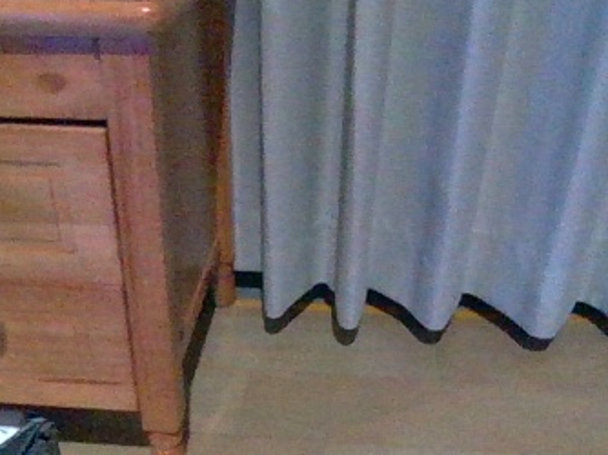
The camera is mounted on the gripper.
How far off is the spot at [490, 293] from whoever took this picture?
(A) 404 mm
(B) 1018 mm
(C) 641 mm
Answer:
(B)
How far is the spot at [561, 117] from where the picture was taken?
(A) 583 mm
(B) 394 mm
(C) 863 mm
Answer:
(C)
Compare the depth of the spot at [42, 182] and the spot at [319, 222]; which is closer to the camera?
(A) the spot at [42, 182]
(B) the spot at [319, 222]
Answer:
(A)
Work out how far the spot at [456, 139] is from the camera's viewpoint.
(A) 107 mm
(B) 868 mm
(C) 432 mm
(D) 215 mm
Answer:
(B)
